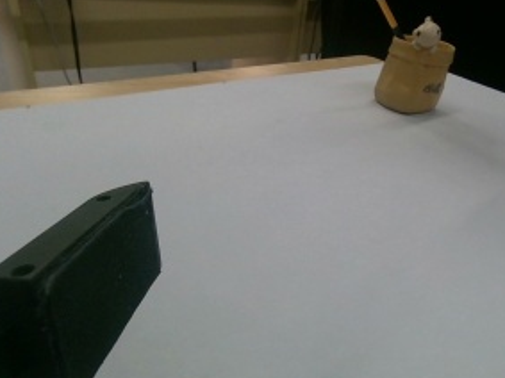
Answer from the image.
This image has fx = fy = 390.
If this photo were printed and then turned round through a full circle, which side would the pen pot at (x=409, y=86) be on, right or left?
A. right
B. left
A. right
Which direction of camera yaw, left or right, would bring the pen pot at (x=409, y=86) closer to the middle of the image?
A. left
B. right
B. right
